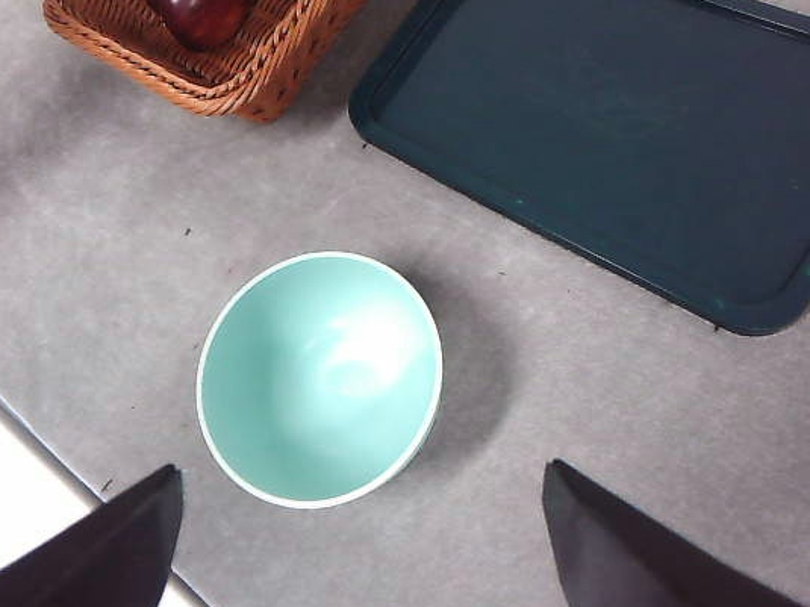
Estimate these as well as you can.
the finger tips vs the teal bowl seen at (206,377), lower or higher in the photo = Lower.
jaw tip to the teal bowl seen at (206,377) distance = 23cm.
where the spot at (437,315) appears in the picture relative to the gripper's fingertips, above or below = Above.
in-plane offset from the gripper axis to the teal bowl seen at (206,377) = 8cm left, then 8cm down.
